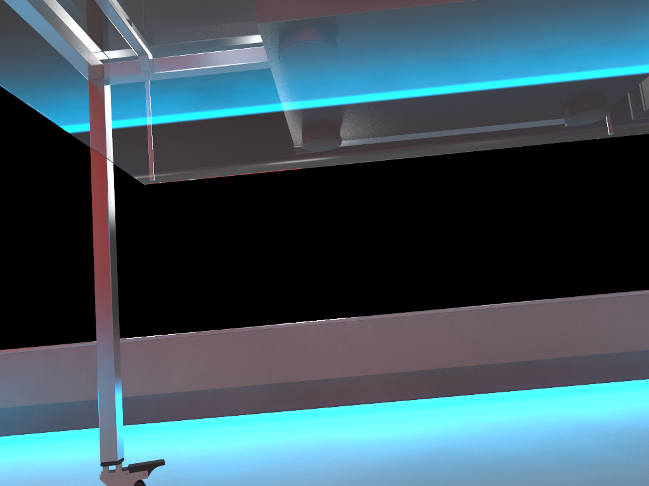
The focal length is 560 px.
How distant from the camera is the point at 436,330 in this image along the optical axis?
148 centimetres

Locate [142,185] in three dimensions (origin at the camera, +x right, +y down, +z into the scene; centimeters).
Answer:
(-78, -25, 241)

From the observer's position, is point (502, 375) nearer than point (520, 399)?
No

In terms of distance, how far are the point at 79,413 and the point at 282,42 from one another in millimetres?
1558

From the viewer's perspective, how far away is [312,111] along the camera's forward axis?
0.63m

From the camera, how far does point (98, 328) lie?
32.2 inches

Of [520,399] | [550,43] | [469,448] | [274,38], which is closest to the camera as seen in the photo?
[274,38]

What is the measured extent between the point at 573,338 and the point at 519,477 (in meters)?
0.77

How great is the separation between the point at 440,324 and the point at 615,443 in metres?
0.59

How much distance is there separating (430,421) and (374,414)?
0.70ft

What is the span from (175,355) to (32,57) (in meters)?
1.15

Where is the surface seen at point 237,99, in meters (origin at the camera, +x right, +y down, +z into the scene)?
(-0.09, -0.15, 0.58)

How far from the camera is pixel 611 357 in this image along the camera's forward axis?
5.40ft

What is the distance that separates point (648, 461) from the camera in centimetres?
82

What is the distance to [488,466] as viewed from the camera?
0.86 m

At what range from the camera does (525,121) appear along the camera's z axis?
0.73m

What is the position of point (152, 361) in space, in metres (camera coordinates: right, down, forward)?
(-0.46, 0.32, 1.50)

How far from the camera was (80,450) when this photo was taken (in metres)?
1.33

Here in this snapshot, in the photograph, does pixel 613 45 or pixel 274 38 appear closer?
pixel 274 38

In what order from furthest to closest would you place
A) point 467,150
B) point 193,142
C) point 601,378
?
point 601,378
point 467,150
point 193,142

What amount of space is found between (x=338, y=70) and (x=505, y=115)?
27cm

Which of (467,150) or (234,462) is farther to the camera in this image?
(234,462)

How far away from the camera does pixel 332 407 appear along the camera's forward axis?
164 cm
